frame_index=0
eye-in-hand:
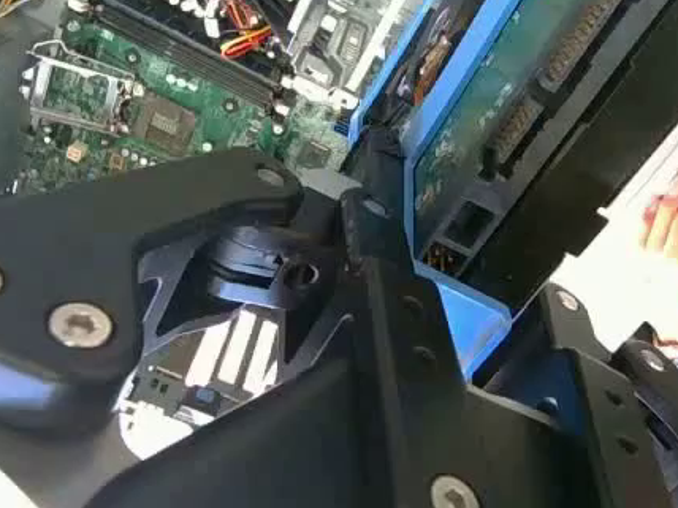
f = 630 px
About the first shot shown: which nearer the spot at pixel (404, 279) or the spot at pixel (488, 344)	the spot at pixel (404, 279)
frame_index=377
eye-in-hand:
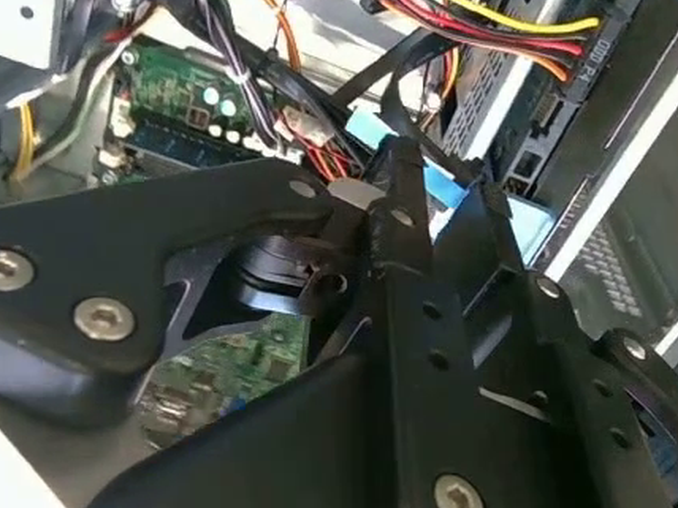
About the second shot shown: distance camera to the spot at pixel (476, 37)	16 cm
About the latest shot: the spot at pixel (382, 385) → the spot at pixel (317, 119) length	20 cm
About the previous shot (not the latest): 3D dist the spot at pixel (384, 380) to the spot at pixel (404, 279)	2 cm
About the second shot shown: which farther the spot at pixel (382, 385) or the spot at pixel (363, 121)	the spot at pixel (363, 121)
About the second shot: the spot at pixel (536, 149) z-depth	17 cm
